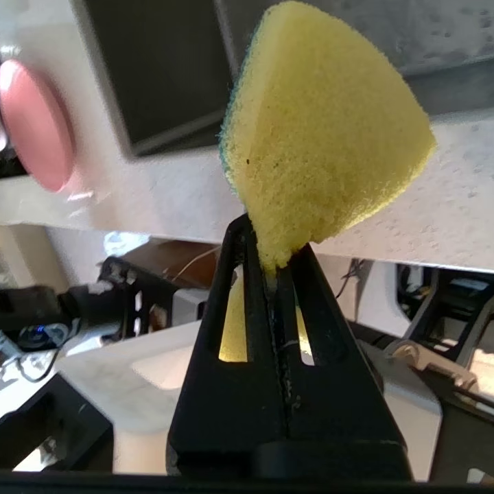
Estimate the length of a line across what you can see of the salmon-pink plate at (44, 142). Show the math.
Physical size ≈ 20.1 cm
Opposite edges: (4, 61), (67, 186)
Size in pixels = sqrt((67 - 4)^2 + (186 - 61)^2) = 140 px
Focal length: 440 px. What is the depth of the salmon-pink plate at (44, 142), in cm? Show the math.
Distance from the camera = focal length * physical size / size in pixels = 440 * 20.1 / 140 = 63.2 cm
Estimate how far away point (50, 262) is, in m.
3.73
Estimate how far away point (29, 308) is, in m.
0.60
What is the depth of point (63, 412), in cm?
33.6
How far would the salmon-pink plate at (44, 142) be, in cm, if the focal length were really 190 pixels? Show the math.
Distance from the camera = focal length * physical size / size in pixels = 190 * 20.1 / 140 = 27.3 cm
